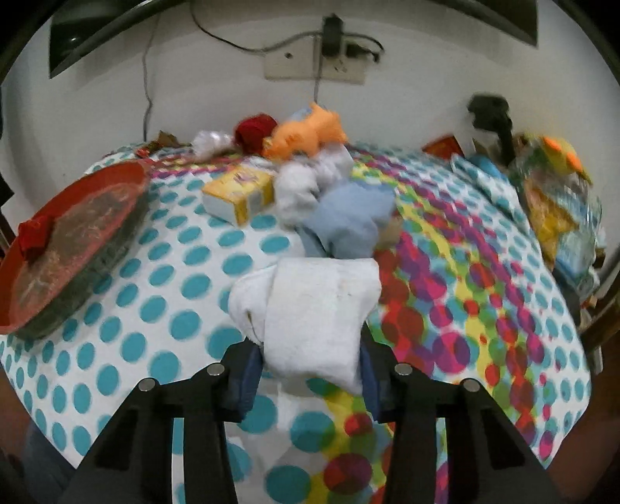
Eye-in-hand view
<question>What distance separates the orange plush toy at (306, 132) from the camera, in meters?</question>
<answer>About 0.203 meters.</answer>
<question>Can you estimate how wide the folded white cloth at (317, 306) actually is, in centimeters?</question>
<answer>About 6.3 centimeters.</answer>
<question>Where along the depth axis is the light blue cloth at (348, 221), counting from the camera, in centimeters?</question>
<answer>About 15.4 centimeters.</answer>
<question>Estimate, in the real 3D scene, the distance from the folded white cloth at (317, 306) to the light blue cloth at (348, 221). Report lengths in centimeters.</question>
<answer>About 7.4 centimeters.</answer>
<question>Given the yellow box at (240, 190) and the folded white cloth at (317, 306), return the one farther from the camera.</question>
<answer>The yellow box.</answer>
